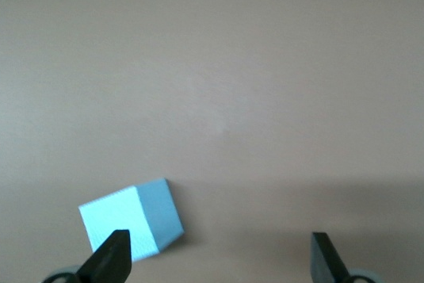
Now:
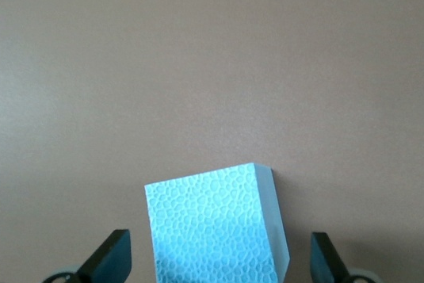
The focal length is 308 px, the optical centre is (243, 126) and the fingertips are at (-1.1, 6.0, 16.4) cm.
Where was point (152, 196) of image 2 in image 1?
[85, 213]
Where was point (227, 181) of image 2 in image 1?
[124, 198]
